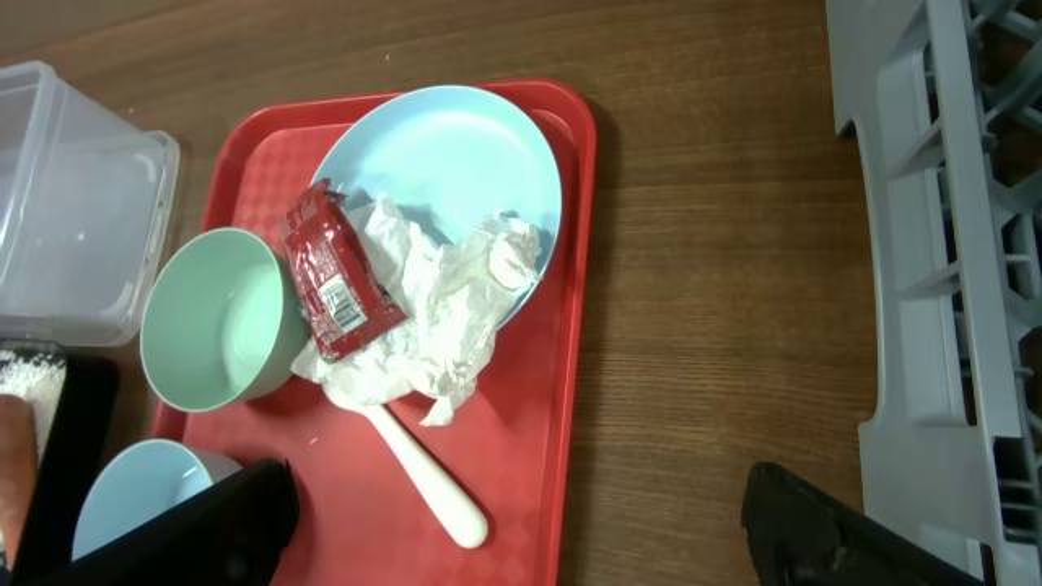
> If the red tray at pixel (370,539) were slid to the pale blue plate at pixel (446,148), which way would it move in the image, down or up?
Up
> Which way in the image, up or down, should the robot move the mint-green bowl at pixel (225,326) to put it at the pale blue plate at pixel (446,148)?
Up
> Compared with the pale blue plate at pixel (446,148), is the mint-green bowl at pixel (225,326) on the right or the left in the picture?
Left
